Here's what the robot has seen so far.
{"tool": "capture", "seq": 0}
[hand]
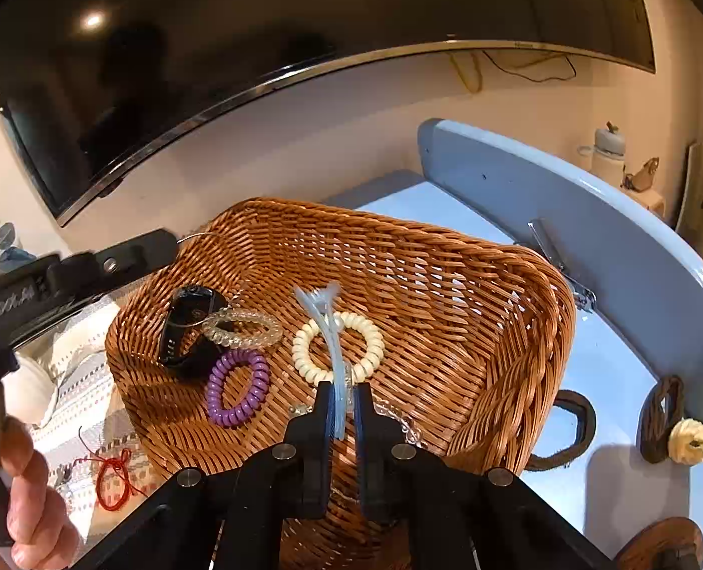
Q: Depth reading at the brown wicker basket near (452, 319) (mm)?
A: 171
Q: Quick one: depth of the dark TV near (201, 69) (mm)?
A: 164
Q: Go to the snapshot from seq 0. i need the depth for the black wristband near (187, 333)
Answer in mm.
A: 231
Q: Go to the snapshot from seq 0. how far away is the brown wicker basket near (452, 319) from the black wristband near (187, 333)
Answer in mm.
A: 207
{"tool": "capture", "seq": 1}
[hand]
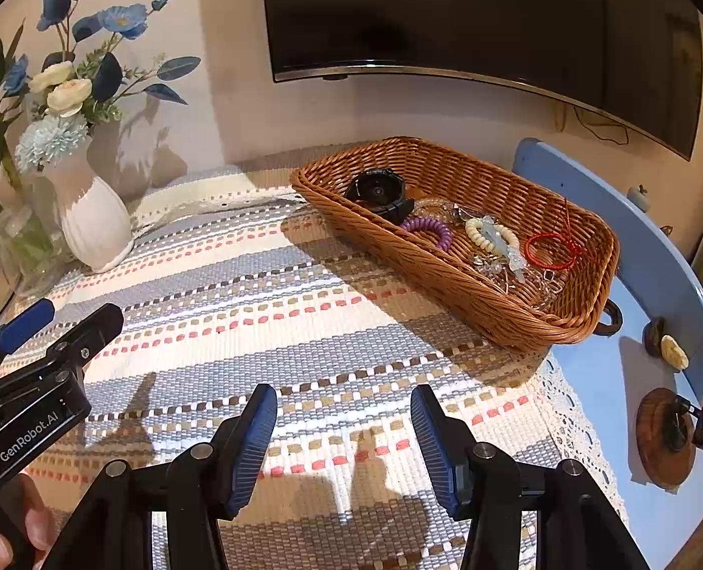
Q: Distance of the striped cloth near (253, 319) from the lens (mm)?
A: 243
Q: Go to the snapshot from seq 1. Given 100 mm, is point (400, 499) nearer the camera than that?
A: No.
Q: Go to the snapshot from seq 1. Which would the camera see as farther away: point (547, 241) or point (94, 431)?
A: point (547, 241)
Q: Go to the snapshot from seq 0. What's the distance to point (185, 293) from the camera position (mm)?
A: 209
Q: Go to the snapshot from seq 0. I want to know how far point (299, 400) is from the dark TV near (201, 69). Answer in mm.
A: 238
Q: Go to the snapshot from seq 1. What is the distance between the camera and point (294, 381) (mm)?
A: 201
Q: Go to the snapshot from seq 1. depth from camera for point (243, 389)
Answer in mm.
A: 197
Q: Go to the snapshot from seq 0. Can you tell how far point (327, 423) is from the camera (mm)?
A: 93
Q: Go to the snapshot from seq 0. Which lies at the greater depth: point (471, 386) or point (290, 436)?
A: point (471, 386)
